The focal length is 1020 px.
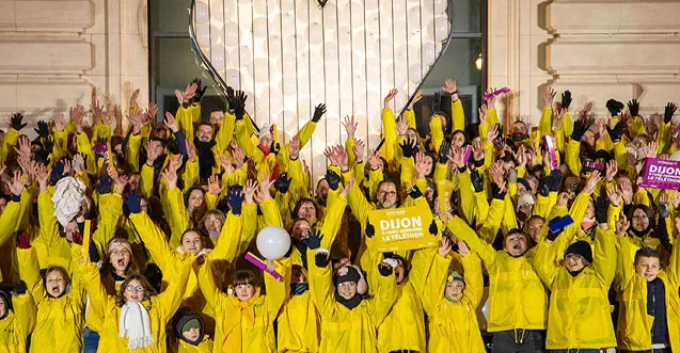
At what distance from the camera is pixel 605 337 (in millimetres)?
7754

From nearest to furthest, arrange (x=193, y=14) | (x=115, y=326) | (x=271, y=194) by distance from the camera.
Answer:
(x=115, y=326) < (x=271, y=194) < (x=193, y=14)

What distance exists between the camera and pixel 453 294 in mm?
7806

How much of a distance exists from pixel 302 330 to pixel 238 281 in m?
0.63

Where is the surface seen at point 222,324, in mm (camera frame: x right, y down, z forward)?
(-880, 1112, 7587)

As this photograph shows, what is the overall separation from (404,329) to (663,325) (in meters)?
2.05

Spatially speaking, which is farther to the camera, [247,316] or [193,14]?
[193,14]

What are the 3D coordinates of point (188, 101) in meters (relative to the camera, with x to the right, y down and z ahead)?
(-1.61, -0.79, 10.77)

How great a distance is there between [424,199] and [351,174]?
698 mm

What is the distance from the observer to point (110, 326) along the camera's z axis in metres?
7.42

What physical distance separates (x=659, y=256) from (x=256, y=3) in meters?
5.67

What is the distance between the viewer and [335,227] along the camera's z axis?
823 centimetres

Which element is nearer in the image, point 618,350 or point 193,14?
point 618,350

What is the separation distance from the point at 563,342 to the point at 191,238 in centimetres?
295

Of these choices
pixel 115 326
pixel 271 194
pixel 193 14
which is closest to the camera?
pixel 115 326

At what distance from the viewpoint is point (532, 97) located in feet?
39.6

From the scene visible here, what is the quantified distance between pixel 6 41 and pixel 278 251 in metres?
5.62

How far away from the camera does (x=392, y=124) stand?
10823 mm

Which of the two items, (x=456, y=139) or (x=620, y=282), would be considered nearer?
(x=620, y=282)

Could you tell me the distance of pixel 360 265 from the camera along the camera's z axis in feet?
27.8

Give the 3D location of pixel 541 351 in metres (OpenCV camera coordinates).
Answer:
(1.58, 1.37, 7.97)

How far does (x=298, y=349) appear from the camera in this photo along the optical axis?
25.1 feet

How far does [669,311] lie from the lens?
26.3ft
